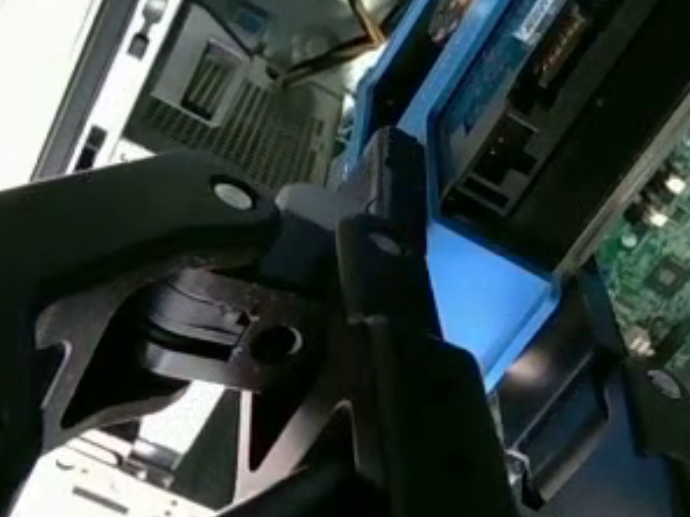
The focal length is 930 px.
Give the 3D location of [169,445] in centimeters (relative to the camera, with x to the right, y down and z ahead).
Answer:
(-7.7, 8.3, 41.1)

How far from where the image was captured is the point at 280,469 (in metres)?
0.10

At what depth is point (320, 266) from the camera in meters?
0.12

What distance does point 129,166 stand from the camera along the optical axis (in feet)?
0.35

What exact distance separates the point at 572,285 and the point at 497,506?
2.81 inches

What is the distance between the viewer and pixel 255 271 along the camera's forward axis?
0.11 meters

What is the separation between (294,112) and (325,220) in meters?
0.32

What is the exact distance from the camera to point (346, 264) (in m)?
0.11

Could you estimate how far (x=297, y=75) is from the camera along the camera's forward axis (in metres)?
0.46

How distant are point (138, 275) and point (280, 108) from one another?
0.35m

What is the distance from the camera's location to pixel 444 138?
157mm

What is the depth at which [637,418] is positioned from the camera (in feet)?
0.37

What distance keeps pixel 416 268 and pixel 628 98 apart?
0.152ft

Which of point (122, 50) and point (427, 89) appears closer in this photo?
point (427, 89)

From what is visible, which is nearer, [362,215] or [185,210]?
[185,210]

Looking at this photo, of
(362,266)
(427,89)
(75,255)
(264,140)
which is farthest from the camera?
(264,140)

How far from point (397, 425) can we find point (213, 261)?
0.03 m

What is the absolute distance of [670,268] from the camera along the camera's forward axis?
506mm

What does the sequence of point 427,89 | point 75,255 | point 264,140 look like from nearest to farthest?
point 75,255 → point 427,89 → point 264,140

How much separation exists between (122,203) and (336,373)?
0.03 m

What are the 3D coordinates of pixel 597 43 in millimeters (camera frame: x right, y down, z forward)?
(37, -32, 134)

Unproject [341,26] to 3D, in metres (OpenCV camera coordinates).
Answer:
(-0.001, -0.115, 0.464)
